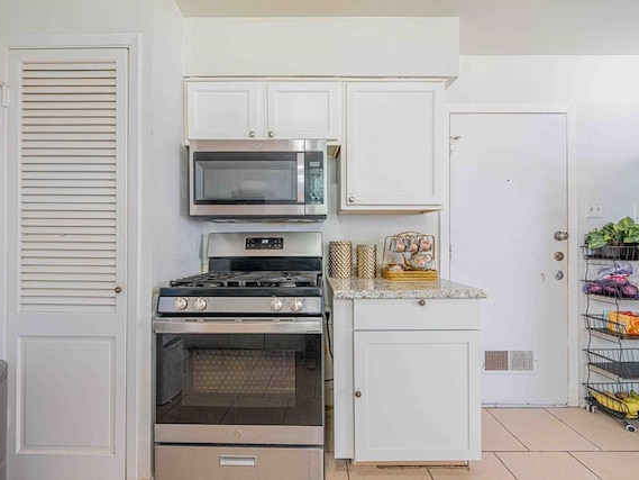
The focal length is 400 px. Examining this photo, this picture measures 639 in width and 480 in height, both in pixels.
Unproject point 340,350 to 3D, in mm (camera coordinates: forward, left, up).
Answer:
(1783, -93, -487)

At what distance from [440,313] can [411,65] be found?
127 centimetres

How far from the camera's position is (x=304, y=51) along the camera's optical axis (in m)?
2.09

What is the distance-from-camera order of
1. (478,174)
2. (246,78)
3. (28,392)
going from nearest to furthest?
1. (28,392)
2. (246,78)
3. (478,174)

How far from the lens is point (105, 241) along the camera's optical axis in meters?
1.64

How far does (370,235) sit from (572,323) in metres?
1.41

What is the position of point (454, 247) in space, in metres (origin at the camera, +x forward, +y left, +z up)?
(2.57, -0.85, -0.05)

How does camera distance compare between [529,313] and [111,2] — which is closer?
[111,2]

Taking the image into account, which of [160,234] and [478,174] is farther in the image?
[478,174]

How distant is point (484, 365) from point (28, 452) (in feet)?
7.97

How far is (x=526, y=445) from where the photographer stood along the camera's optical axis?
2.10 m

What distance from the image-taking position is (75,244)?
1635 mm

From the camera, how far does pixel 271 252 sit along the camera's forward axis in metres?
2.33

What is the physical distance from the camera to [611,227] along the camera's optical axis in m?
2.45

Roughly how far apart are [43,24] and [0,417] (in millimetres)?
1538

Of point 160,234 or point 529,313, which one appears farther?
point 529,313

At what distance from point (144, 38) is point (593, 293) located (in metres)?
2.82

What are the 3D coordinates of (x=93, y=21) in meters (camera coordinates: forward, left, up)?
(1.65, 0.94, 0.91)

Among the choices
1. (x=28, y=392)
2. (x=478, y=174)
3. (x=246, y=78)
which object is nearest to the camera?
(x=28, y=392)

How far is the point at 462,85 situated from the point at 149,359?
7.75 ft

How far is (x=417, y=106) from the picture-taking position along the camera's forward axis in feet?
6.95

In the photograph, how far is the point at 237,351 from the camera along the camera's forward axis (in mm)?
1646

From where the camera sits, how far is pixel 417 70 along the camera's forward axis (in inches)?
82.9
